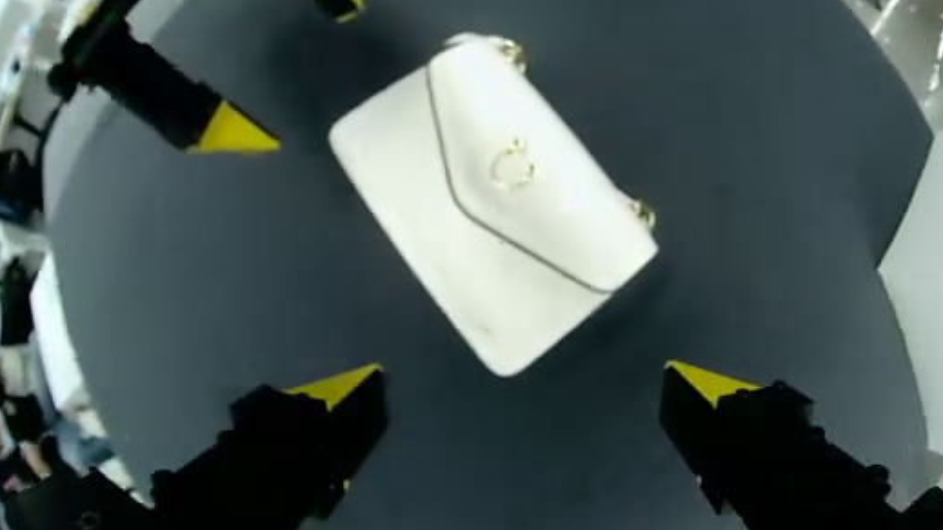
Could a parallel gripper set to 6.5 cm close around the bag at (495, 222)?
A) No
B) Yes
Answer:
A
